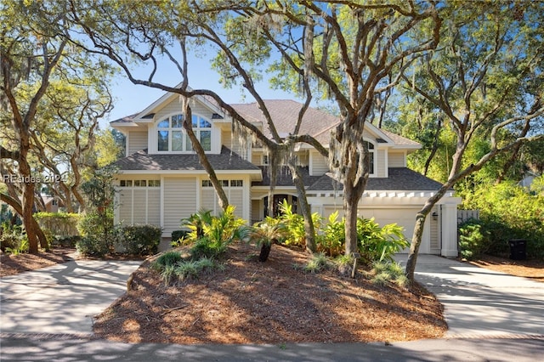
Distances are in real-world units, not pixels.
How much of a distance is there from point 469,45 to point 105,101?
1794 centimetres

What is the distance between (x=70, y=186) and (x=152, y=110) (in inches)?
483

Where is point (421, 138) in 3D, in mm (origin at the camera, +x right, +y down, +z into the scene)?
(9366, -2642, 21453)

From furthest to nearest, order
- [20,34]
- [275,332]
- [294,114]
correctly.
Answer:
[294,114], [20,34], [275,332]

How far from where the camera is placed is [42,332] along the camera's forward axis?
16.7 feet

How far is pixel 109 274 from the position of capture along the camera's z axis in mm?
9328

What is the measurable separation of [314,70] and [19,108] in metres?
16.6

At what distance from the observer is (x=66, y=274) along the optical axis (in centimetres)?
949

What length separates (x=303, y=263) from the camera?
24.4 ft

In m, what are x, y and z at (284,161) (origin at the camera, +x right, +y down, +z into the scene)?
(0.30, -0.49, 8.34)

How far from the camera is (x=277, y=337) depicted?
4855mm

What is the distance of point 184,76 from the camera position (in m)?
10.4

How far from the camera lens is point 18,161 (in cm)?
1173

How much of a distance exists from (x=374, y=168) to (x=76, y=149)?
16.0 m

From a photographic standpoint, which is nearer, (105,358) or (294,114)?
(105,358)

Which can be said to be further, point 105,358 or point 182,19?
point 182,19

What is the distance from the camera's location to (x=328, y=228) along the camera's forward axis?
9164mm

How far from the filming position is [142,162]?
14656 millimetres

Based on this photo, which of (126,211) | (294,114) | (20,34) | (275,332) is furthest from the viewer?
(294,114)

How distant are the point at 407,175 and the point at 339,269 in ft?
31.7

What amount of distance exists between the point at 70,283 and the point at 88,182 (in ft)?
16.4

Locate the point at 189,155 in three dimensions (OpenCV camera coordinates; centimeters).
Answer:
(-367, -112, 1530)

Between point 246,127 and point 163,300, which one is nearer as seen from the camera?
point 163,300
